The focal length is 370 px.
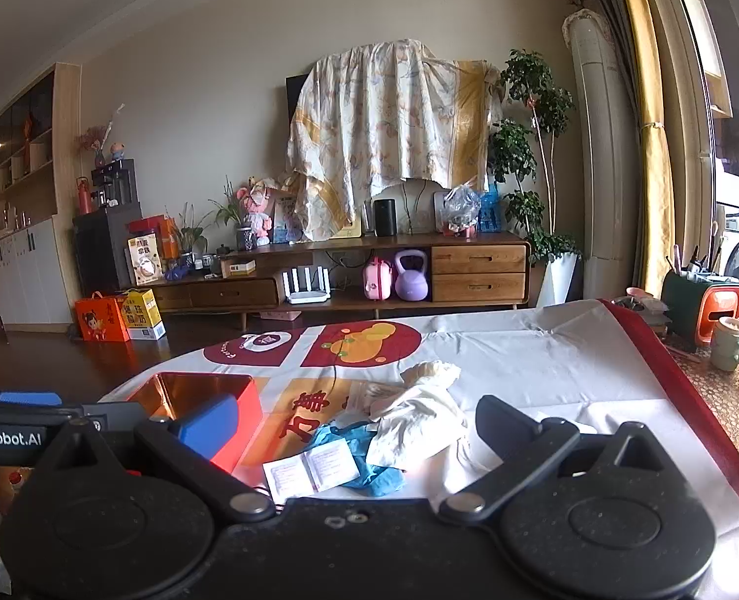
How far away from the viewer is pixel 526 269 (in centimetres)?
181.1

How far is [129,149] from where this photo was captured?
217.1cm

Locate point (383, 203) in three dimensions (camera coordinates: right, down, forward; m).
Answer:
(0.080, -0.552, 2.058)

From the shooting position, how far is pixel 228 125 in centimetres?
206.7

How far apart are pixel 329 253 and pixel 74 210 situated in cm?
214.9

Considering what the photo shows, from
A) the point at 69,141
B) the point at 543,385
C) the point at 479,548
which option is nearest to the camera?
the point at 479,548

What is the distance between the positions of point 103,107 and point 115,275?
1.452 metres

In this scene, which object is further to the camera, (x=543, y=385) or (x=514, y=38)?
(x=514, y=38)

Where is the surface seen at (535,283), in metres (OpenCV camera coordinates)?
(0.898, -0.093, 1.849)

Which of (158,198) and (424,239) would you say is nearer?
(424,239)

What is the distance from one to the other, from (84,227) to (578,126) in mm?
3268

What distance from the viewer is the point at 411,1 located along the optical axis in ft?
5.521

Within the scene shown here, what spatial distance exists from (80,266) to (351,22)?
2529 millimetres

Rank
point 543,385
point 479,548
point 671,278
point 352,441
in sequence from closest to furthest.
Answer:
point 479,548
point 352,441
point 543,385
point 671,278

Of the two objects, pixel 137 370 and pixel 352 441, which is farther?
pixel 137 370

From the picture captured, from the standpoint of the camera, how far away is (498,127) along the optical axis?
177.6 centimetres

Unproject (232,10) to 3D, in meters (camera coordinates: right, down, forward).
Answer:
(-0.920, -2.010, 1.803)

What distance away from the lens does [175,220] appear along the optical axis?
7.576 ft

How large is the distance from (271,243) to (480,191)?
1284 mm

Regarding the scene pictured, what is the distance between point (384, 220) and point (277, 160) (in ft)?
2.519

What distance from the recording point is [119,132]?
2.134 metres

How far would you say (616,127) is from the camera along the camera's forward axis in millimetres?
1424

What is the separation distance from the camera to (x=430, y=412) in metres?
0.417
